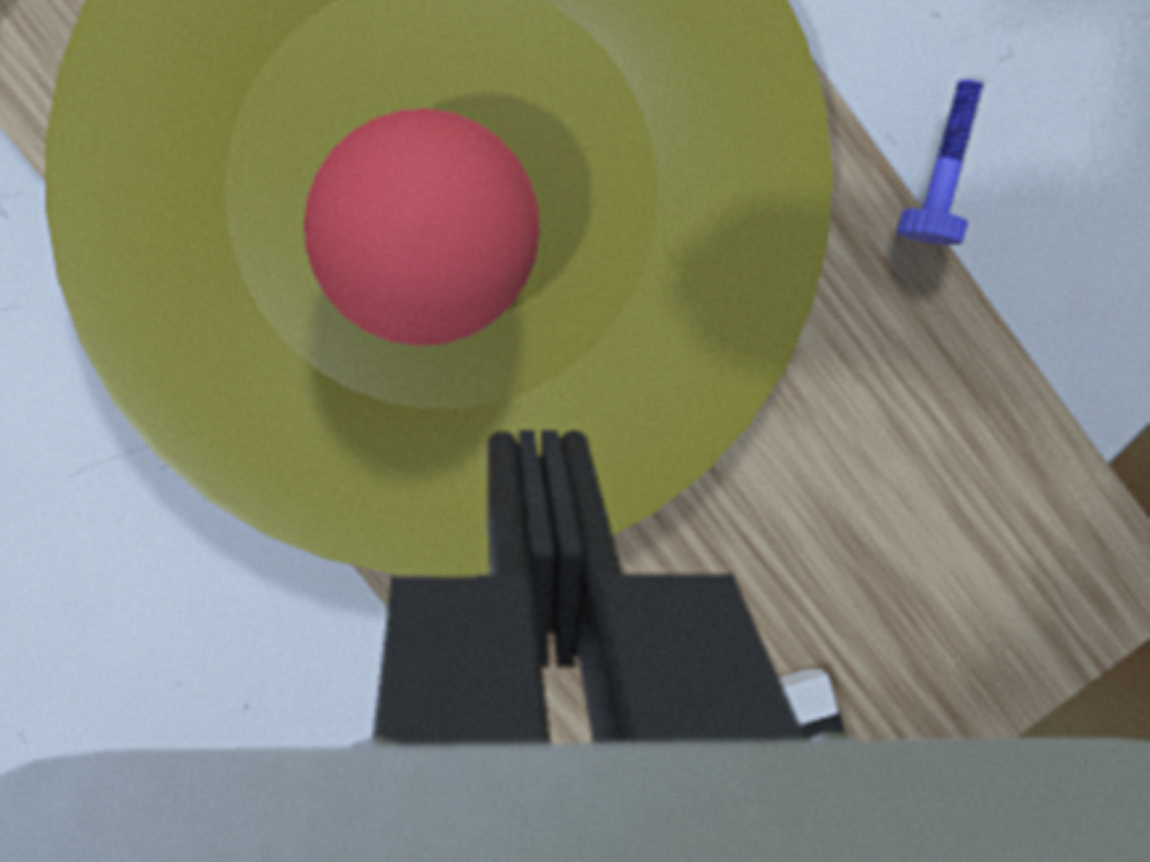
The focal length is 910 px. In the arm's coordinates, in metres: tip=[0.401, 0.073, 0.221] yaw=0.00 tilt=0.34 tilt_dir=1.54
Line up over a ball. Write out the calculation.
Ball: pixel (420, 228)
Going straight down, the gripper lands at: (492, 380)
Offset right in the picture ≈ -0.020 m
Offset up in the picture ≈ 0.043 m
Picture right, in the arm's axes = (cos(yaw), sin(yaw)) = (cos(0.00), sin(0.00)) = (1.000, 0.000)
Picture up, in the arm's axes = (-sin(yaw), cos(yaw)) = (0.000, 1.000)
Move = offset right × picture right + offset up × picture up = -0.020 × (1.000, 0.000) + 0.043 × (0.000, 1.000) = (-0.020, 0.043) m
New position = tip + move = (0.401, 0.073) + (-0.020, 0.043) = (0.381, 0.116) m
Length of the move = √((-0.020)² + 0.043²) = 0.047 m
Already lined up (within 0.02 m)? 0.047 ≥ 0.02, so no
